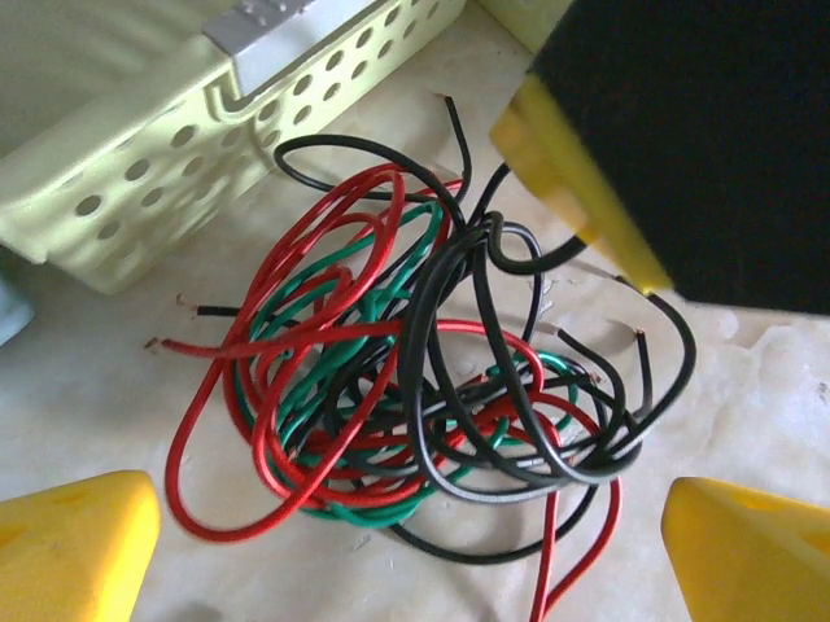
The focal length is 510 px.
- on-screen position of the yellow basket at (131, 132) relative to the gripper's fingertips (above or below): Above.
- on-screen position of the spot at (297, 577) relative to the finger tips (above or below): Below.
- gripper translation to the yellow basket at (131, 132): Left: 0.06 m, up: 0.06 m, forward: 0.04 m.
